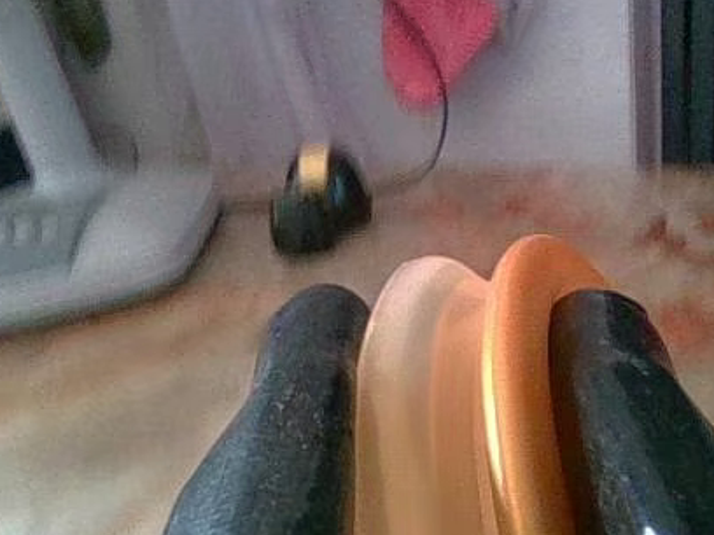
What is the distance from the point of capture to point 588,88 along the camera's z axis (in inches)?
28.20

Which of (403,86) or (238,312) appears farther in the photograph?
(403,86)

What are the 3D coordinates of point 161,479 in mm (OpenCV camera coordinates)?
(-92, 101, 338)

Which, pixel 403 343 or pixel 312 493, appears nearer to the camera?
pixel 312 493

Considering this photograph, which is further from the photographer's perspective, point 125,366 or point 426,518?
point 125,366

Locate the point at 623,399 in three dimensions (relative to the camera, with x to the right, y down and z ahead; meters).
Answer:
(0.027, 0.013, 0.069)

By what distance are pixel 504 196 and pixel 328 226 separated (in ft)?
0.53

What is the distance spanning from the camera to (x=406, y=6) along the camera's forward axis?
0.71 metres

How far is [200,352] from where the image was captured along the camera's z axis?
17.64 inches

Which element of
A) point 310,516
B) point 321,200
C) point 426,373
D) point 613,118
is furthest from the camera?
point 613,118

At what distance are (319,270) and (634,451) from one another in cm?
47.8

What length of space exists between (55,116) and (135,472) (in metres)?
0.39

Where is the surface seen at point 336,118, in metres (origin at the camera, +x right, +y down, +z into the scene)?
(-0.023, -0.172, 0.833)

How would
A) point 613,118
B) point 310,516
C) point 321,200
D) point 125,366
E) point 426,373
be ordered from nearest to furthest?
point 310,516, point 426,373, point 125,366, point 321,200, point 613,118

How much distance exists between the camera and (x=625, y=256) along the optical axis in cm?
45.5

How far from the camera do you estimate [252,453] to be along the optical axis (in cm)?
6.6

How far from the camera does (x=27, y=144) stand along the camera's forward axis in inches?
24.70

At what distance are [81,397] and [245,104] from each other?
0.49 meters

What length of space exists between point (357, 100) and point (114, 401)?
512 mm

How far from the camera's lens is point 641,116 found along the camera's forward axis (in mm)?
710

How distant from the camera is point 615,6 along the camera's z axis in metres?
0.68

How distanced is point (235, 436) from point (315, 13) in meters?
0.79

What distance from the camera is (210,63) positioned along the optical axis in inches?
32.55
